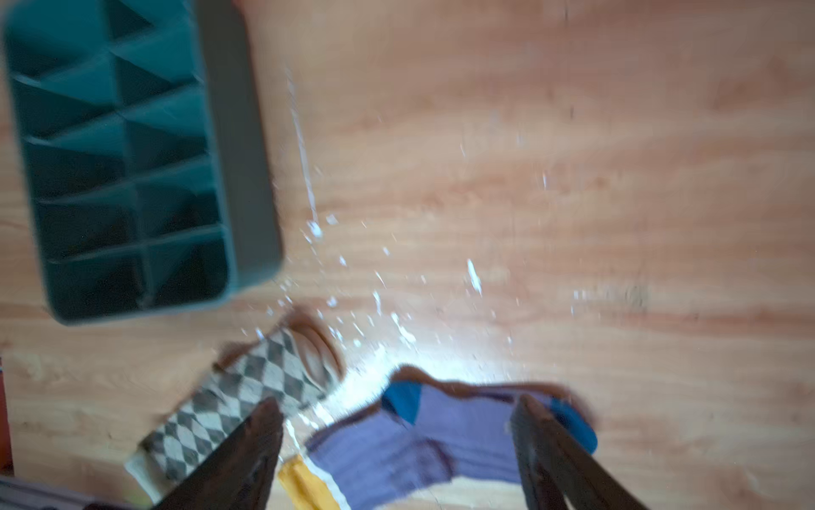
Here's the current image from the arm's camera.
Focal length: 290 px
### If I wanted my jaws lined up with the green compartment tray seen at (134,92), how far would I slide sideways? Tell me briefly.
26.8 centimeters to the left or so.

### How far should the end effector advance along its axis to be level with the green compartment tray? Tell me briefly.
Approximately 27.0 centimeters.

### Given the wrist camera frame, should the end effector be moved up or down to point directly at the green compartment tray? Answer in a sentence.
Shift up.

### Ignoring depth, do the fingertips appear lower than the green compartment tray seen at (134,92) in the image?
Yes.

